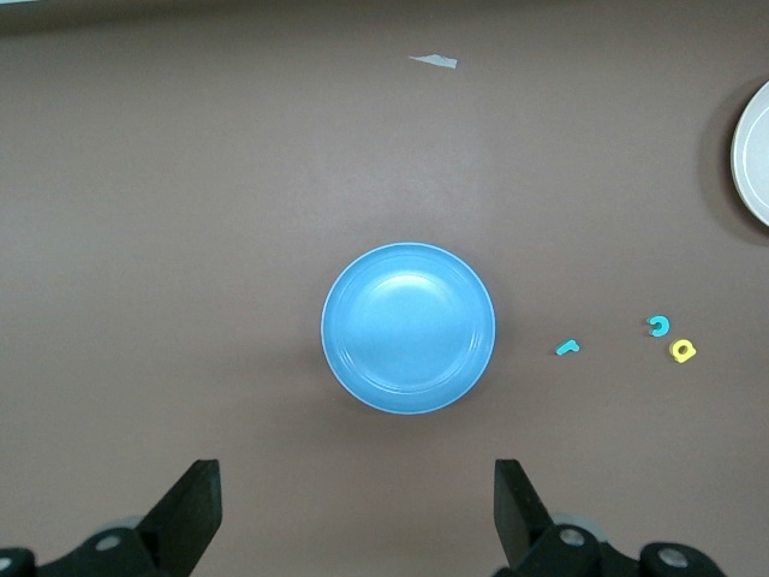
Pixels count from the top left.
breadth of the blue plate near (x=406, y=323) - 0.196 meters
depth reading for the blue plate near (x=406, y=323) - 0.544 meters
